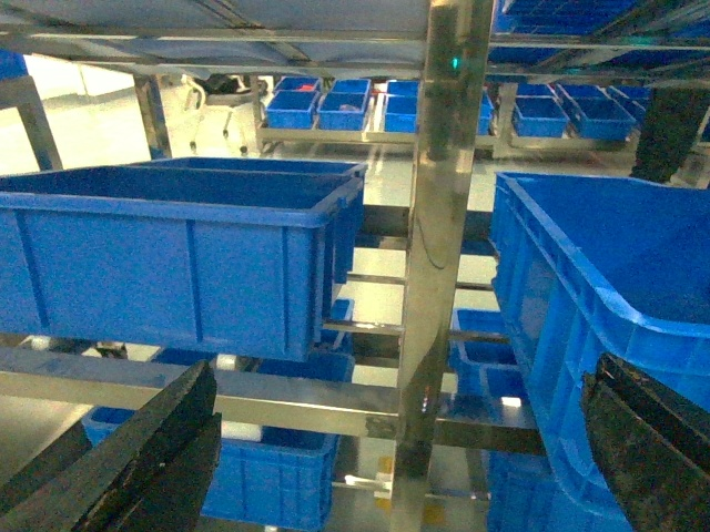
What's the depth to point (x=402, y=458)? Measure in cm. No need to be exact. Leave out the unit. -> 47
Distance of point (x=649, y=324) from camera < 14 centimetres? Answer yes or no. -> No
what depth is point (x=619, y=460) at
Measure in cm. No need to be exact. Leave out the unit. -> 9
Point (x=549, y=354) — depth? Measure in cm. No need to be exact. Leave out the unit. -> 41
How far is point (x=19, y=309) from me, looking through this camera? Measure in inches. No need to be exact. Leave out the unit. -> 20
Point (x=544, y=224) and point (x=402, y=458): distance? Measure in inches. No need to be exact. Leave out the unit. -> 11
